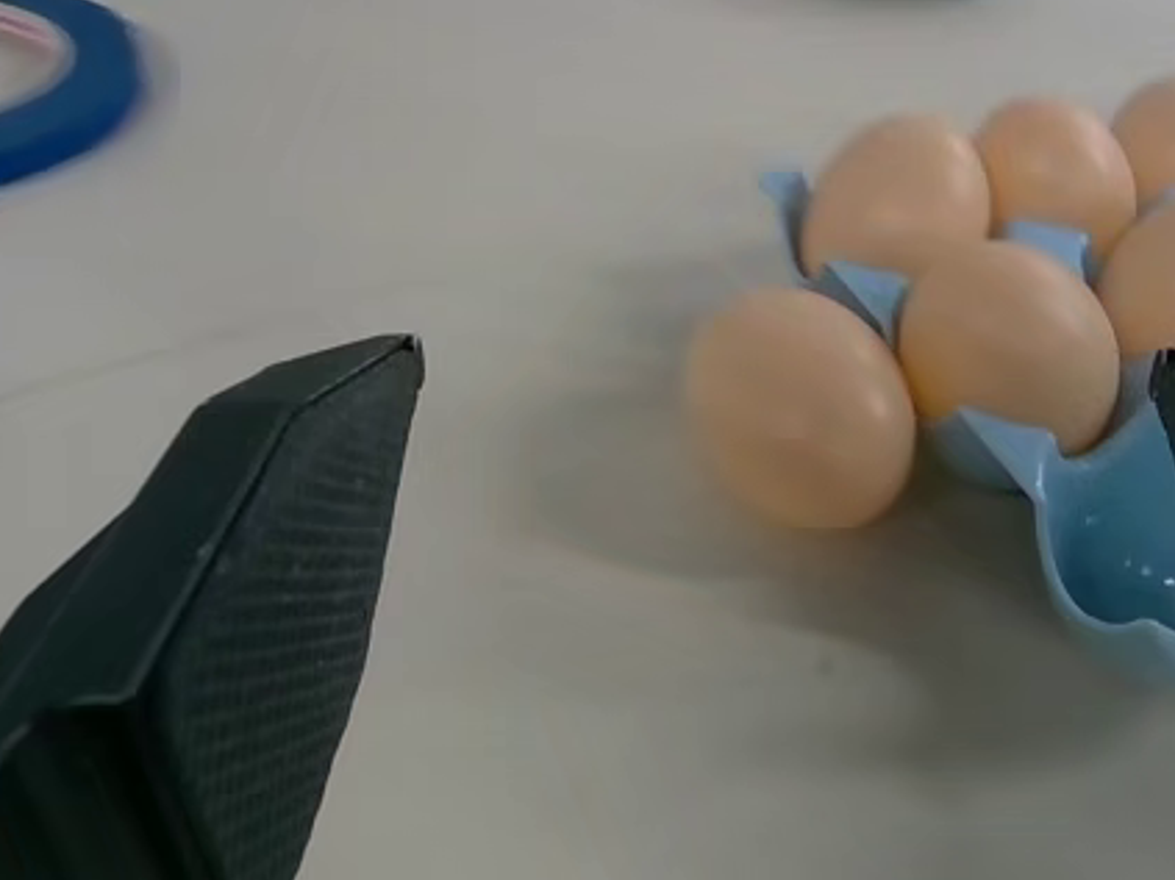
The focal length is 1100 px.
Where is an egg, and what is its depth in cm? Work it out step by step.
Pixel: (798, 401)
Edge pixels: (800, 290), (800, 526)
Size in the image = 526 - 290 = 236 px
Actual size ≈ 4.2 cm
Distance = focal length * actual size / size in the image = 1100 * 4.2 / 236 = 19.6 cm
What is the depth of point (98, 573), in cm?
6.3
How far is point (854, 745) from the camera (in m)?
0.168
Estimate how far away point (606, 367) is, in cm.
23.3
